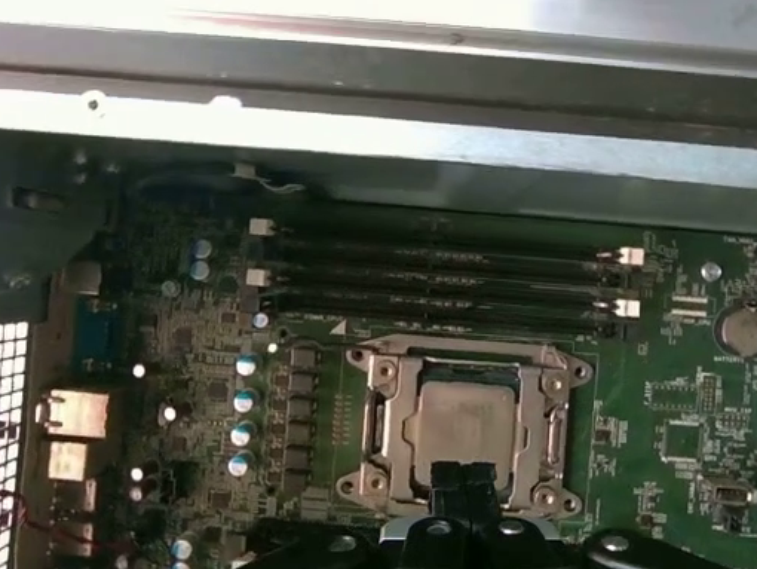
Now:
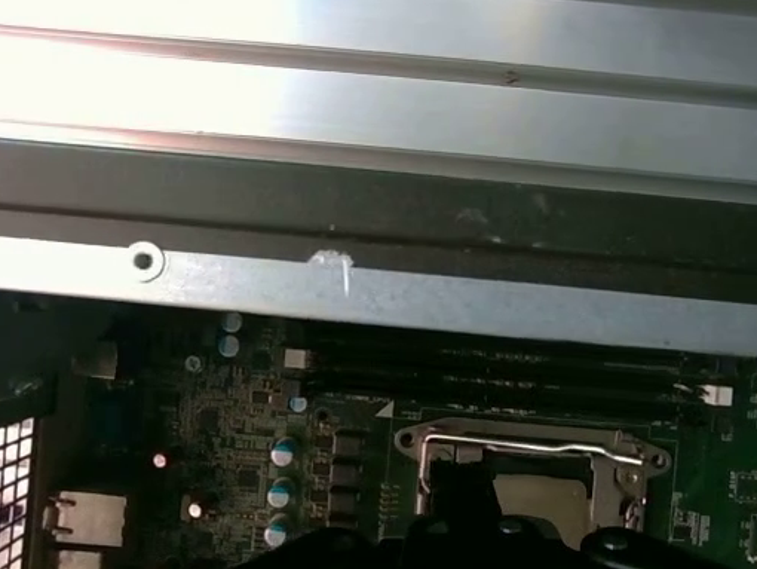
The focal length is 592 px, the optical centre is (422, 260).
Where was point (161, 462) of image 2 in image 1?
[140, 372]
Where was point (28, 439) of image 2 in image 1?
[23, 340]
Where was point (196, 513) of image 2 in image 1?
[171, 416]
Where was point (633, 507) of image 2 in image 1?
[556, 411]
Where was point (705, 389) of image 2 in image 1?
[617, 303]
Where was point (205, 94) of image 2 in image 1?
hidden
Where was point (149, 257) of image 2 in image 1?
[96, 102]
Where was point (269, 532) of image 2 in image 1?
[235, 434]
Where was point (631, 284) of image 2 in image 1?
[438, 116]
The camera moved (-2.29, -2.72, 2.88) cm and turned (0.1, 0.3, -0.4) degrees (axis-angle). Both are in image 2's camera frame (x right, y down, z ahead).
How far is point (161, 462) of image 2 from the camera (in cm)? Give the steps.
Match in image 1: (140, 372)
Lens distortion: small
Corrected for the turn = (140, 372) rotated by (-0.1, -0.3, 0.4) degrees = (135, 371)
Disparity in y = 371 - 462 = -91 px
Pixels from centre = 371 - 260 = 111 px
Depth = (focal length * move down - pixels from centre * move ahead) / disparity = (592 * (-2.72) - 111 * 2.88) / (-91) = (-1610.24 - 319.68) / (-91) = -1929.92 / (-91) = 21.2 cm
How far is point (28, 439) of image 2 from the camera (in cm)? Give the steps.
Match in image 1: (23, 340)
Lens distortion: small
Corrected for the turn = (23, 340) rotated by (-0.1, -0.3, 0.4) degrees = (18, 339)
Disparity in y = 339 - 439 = -100 px
Pixels from centre = 339 - 260 = 79 px
Depth = (focal length * move down - pixels from centre * move ahead) / disparity = (592 * (-2.72) - 79 * 2.88) / (-100) = (-1610.24 - 227.52) / (-100) = -1837.76 / (-100) = 18.4 cm
